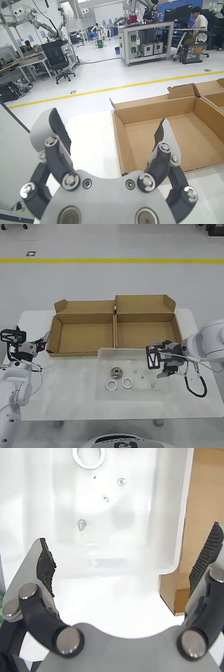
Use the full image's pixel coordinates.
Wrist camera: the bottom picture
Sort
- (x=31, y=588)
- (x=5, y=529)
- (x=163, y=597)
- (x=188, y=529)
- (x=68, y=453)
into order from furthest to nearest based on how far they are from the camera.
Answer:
(x=163, y=597) > (x=188, y=529) > (x=5, y=529) > (x=68, y=453) > (x=31, y=588)

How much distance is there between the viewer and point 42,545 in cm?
11.3

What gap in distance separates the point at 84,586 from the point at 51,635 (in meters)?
0.273

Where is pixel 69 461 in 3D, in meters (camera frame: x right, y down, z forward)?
(-0.071, -0.154, 0.247)

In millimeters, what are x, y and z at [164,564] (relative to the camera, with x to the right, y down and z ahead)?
(76, 9, 244)

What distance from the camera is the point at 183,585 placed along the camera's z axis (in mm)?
366

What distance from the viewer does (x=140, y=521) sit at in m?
0.299

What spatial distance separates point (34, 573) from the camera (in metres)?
0.097

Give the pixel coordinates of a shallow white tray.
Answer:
(171, 456)

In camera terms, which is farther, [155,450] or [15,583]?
[155,450]

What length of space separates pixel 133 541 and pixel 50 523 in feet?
0.483

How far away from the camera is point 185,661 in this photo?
0.187 ft

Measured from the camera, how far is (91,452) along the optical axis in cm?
24.4

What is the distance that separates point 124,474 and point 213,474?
7.21 inches

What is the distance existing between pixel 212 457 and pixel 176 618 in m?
0.363

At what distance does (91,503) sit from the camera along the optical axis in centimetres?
27.7

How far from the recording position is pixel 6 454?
235 millimetres

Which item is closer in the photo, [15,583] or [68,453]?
[15,583]
